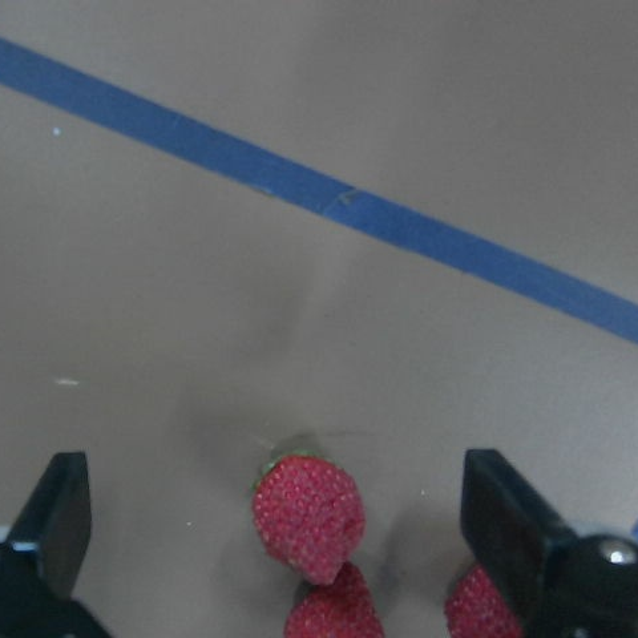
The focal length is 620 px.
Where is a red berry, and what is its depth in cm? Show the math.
Location: (307, 504)
Edges: (261, 482), (355, 545)
Size in the image = √((355 − 261)² + (545 − 482)²) = 113 px
Physical size ≈ 3.0 cm
Depth = focal length × physical size / size in the image = 620 × 3.0 / 113 = 16.5 cm
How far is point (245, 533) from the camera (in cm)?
19.2
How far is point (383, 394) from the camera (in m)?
0.18
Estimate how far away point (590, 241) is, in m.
0.16
